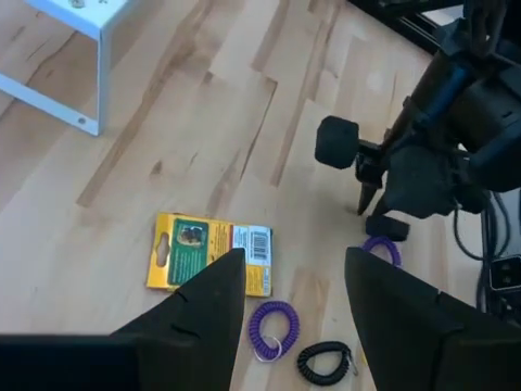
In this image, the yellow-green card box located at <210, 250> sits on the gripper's left.
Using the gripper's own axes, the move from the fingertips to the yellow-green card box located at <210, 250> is 6.4 cm to the left, 10.3 cm down and 19.8 cm forward.
